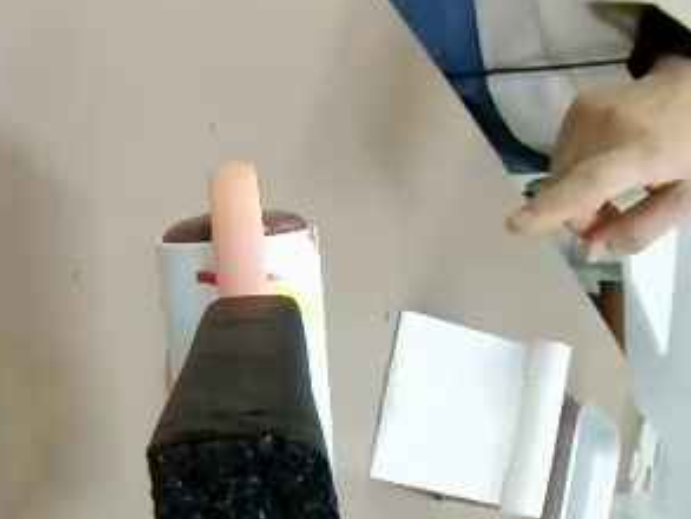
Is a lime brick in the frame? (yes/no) no
Locate the table and estimate the distance from the camera (cm). column 57, row 230, 27.5cm
Straight-line distance, the spot at column 456, row 222 to the spot at column 237, row 284 (cm)? Tell me briefly. Close to 44.9cm.
